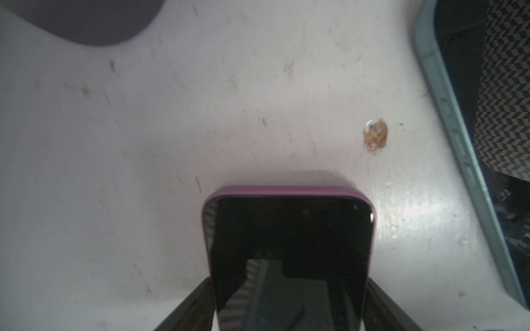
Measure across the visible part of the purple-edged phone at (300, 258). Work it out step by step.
Real span: about 6.9 cm
Opposite edges: (209, 258), (369, 258)
Span in pixels = 369 - 209 = 160 px
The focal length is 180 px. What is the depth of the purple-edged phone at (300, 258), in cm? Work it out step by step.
Depth = focal length * real span / span in pixels = 180 * 6.9 / 160 = 7.8 cm
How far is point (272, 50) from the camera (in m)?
0.070
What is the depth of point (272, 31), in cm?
6.8
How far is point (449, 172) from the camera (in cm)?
8.0
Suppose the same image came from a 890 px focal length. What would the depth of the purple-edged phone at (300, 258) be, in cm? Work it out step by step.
Depth = focal length * real span / span in pixels = 890 * 6.9 / 160 = 38.4 cm
